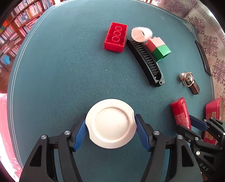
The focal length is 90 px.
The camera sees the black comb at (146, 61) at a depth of 13.1 centimetres.
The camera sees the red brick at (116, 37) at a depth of 13.0 centimetres.
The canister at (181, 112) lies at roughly 11.0 centimetres from the camera.
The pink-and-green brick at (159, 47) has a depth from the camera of 11.8 centimetres.
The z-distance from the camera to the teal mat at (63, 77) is 12.7 centimetres.
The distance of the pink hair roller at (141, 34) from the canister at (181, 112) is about 15.2 centimetres.
